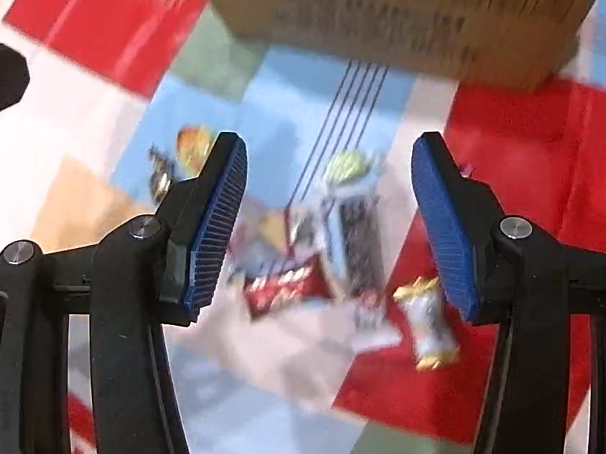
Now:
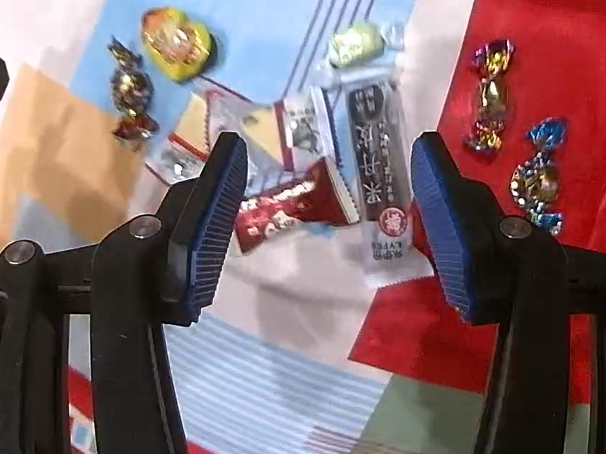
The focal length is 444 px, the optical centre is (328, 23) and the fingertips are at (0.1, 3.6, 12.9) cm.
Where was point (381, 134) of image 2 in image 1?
[364, 235]
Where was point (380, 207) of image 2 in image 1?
[361, 289]
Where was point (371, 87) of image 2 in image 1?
[357, 201]
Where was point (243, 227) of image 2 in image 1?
[252, 302]
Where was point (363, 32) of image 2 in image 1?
[353, 158]
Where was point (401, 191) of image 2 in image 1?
[378, 276]
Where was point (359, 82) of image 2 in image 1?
[348, 197]
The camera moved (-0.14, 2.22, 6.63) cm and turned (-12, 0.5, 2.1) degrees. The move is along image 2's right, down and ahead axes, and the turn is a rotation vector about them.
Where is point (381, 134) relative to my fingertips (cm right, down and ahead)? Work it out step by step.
In image 1: (364, 235)
Lens distortion: too large to triangulate
Depth ~ 19.5 cm
Right of the camera = (x - centre x) * depth / focal length = (381 - 328) * 19.5 / 444 = 2.3 cm
Down from the camera = (y - centre y) * depth / focal length = (134 - 23) * 19.5 / 444 = 4.9 cm
Offset = (right, down, depth) - fingertips = (2.3, 4.9, 19.5) - (0.1, 3.6, 12.9) = (2.2, 1.3, 6.6) cm
If I closed now, would that point be between the fingertips? no
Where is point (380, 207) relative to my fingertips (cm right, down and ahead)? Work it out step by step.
In image 1: (361, 289)
Lens distortion: too large to triangulate
Depth ~ 18.6 cm
Right of the camera ~ 2.3 cm
Down from the camera ~ 8.3 cm
Offset = (right, down, depth) - fingertips = (2.3, 8.3, 18.6) - (0.1, 3.6, 12.9) = (2.2, 4.7, 5.7) cm
If I closed now, would that point be between the fingertips? no
